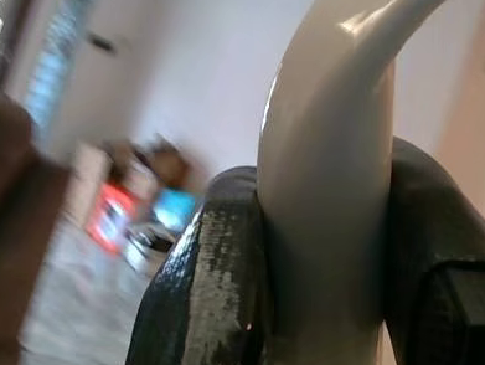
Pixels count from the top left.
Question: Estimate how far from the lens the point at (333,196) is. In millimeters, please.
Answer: It's roughly 71 millimeters from the lens.

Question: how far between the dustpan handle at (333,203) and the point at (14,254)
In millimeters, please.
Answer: Close to 915 millimeters.

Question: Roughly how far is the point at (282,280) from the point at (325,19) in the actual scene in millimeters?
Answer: Around 39 millimeters, point to point.

